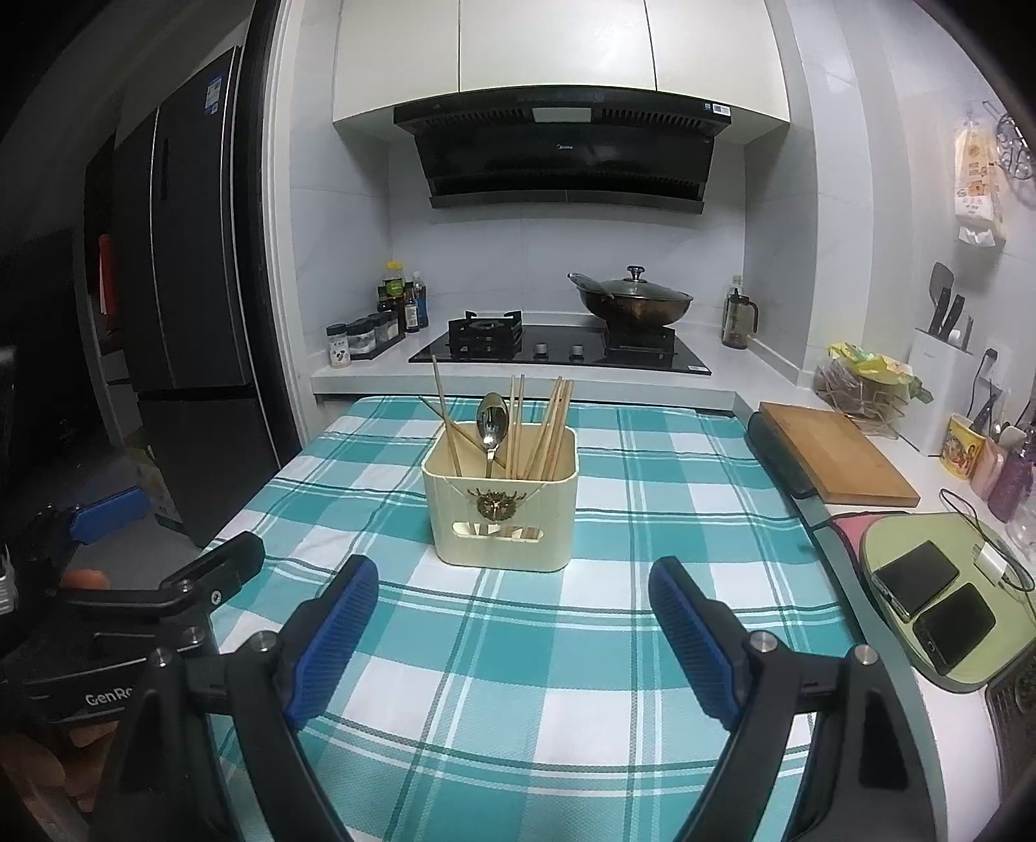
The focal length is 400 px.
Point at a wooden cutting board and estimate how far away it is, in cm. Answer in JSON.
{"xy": [847, 469], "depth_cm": 43.6}
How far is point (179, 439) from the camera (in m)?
1.067
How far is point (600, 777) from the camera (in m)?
0.224
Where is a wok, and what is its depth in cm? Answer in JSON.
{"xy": [634, 302], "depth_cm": 88.5}
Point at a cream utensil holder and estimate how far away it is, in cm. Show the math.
Pixel: (544, 513)
Edge pixels: (427, 502), (575, 499)
Size in pixels = √((575 − 427)² + (502 − 499)²) = 148 px
Actual size ≈ 15.2 cm
Distance from the camera = focal length × actual size / size in pixels = 400 × 15.2 / 148 = 41.1 cm
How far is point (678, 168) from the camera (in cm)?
87.5
